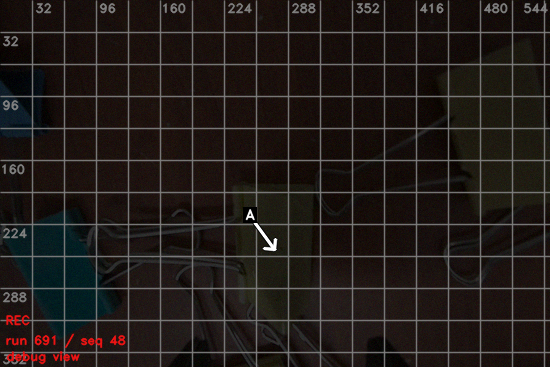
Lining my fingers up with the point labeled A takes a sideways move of 0.7 cm to the left.
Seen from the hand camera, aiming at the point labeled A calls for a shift up.
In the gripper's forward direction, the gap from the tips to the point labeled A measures 2.3 cm.
